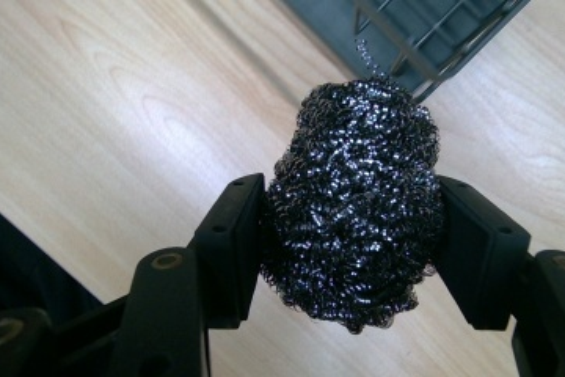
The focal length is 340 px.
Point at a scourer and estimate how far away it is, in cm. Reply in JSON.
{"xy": [352, 223], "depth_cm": 7.8}
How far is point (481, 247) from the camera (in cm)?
7.6
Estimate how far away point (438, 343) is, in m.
0.24
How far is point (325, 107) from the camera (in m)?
0.09
